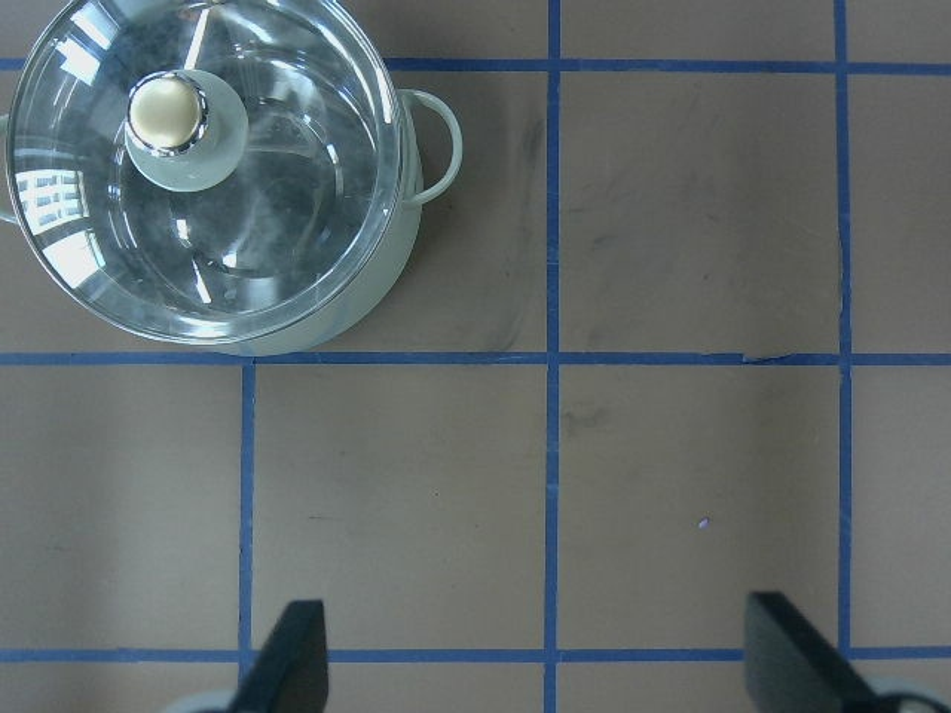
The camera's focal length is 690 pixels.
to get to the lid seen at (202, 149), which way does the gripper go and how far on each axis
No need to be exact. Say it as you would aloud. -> Left: sixteen centimetres, then up: fifteen centimetres, then forward: twenty-two centimetres.
